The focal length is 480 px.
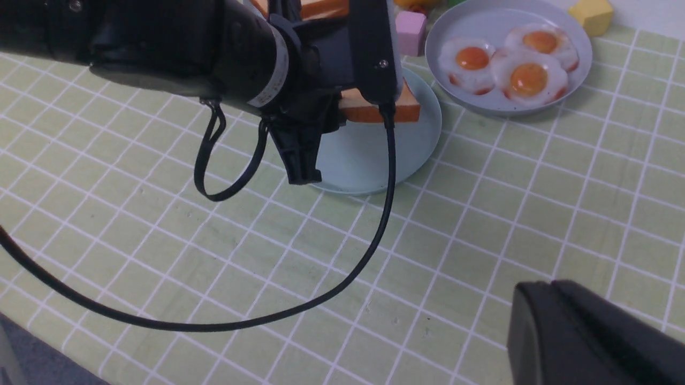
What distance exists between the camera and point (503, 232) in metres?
0.472

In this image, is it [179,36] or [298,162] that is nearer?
[179,36]

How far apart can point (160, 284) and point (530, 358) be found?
0.464m

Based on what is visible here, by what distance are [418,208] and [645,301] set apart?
0.708ft

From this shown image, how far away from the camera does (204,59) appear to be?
0.256 m

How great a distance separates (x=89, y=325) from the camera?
47.5cm

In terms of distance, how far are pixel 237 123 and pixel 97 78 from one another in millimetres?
222

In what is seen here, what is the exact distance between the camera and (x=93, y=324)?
1.560 ft

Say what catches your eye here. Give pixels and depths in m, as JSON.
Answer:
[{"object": "grey-blue plate", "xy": [471, 27], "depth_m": 0.605}, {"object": "empty plate", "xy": [364, 161], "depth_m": 0.530}]

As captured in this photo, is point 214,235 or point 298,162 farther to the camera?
point 214,235

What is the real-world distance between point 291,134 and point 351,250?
14.8 cm

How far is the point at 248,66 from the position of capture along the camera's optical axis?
11.57 inches

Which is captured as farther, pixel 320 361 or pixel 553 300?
pixel 320 361

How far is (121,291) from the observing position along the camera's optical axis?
1.604 ft

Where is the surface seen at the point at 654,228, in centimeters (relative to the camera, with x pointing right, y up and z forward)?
(28.3, -2.5, 45.8)

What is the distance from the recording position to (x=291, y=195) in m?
0.521

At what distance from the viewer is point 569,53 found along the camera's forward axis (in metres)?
0.565

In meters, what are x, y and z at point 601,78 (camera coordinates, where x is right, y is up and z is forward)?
(0.283, 0.140, 0.556)
